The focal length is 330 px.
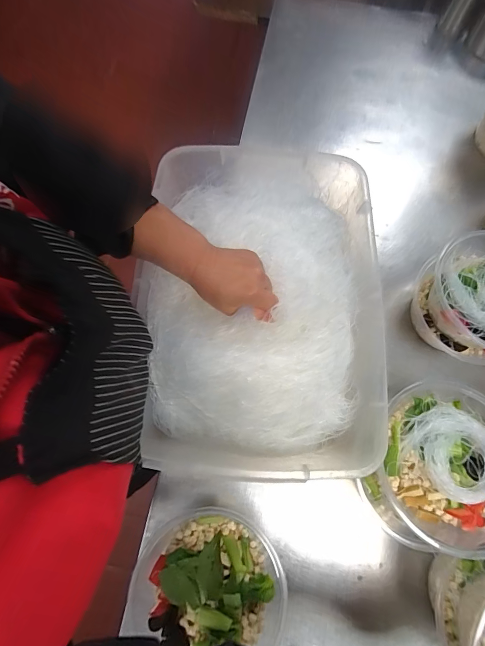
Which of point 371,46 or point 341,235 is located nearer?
point 341,235

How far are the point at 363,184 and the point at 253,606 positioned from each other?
53.0 cm

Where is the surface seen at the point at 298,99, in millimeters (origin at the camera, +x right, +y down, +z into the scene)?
(110, -434, 610)

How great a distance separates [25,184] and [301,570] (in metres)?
0.528

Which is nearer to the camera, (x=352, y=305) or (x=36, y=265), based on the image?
(x=36, y=265)

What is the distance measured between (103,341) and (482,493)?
0.404 metres

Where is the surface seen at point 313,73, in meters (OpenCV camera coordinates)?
(0.144, -0.504, 0.629)

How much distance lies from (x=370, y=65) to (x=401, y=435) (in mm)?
712

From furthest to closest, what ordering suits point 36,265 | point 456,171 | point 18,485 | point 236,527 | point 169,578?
point 456,171 > point 236,527 > point 169,578 > point 36,265 > point 18,485

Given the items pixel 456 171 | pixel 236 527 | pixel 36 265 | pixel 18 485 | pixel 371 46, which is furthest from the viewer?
pixel 371 46

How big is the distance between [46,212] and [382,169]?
55.0 centimetres

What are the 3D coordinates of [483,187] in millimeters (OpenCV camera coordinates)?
(446, -252, 579)

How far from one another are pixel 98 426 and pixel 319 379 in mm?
230

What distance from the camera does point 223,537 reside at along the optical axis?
412mm

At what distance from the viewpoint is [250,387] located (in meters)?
0.372

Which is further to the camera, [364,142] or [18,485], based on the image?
[364,142]

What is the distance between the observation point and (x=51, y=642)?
187mm

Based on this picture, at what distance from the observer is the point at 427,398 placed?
0.382 meters

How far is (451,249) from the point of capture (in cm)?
43.2

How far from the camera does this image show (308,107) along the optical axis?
609mm

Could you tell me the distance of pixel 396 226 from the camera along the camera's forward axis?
22.05 inches

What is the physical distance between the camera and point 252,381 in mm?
370

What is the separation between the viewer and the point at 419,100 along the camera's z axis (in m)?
0.622
